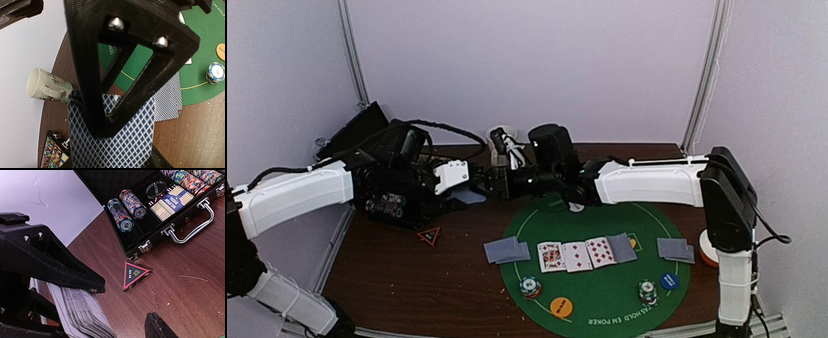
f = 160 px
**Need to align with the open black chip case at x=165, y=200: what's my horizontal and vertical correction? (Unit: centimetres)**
12.7 centimeters right, 1.3 centimeters up

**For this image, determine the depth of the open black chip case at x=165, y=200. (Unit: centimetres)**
35.7 centimeters

